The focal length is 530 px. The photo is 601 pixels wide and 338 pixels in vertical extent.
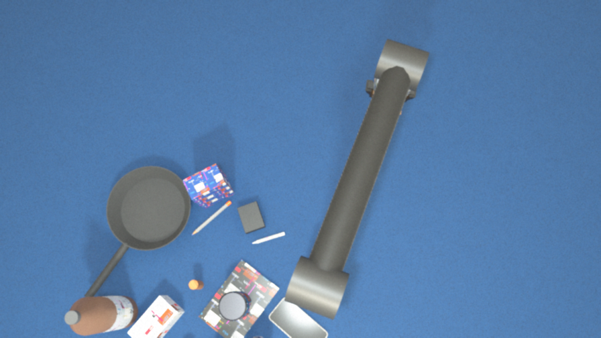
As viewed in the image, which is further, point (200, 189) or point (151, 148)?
point (151, 148)

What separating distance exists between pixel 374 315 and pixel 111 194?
2.656 ft

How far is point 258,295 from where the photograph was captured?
1466mm

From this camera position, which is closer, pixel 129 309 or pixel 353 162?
pixel 353 162

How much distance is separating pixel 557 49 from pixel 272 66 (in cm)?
85.8

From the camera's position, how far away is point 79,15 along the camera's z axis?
168.9 centimetres

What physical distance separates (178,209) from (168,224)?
0.05 metres

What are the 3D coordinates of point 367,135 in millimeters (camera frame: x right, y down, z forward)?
(133, -65, 1048)

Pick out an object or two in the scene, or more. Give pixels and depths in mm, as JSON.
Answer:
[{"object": "pencil", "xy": [212, 217], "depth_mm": 1520}, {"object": "cylinder", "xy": [196, 284], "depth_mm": 1418}, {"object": "bottle", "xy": [101, 314], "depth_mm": 1244}, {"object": "book", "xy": [247, 285], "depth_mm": 1473}]

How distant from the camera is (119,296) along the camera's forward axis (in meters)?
1.42

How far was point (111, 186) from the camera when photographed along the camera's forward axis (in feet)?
5.12

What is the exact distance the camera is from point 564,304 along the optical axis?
144.0 centimetres

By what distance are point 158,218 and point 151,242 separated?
69 millimetres

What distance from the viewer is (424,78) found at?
5.244 feet

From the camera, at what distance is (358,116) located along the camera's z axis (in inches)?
62.20

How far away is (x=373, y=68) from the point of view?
1.61 meters

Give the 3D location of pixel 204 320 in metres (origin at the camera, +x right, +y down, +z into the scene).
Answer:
(-0.261, 0.413, 1.457)

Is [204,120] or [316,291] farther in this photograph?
[204,120]
